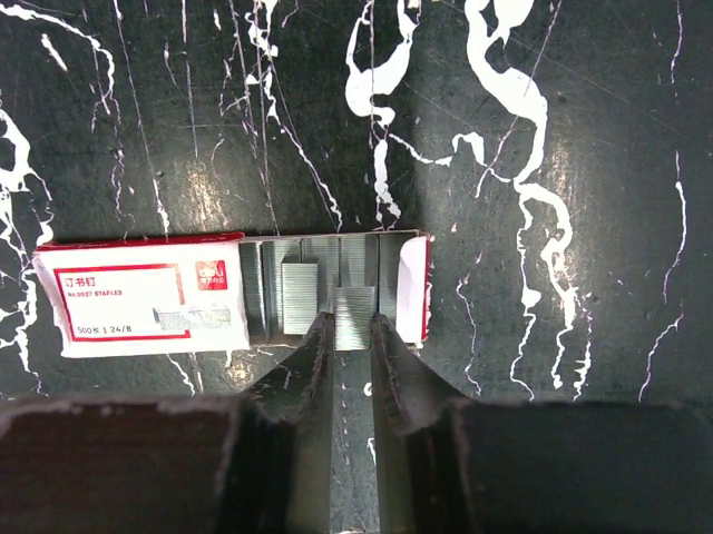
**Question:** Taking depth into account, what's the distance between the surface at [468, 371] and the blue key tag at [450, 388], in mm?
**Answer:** blue key tag not found

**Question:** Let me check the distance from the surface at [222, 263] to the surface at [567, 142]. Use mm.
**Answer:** 121

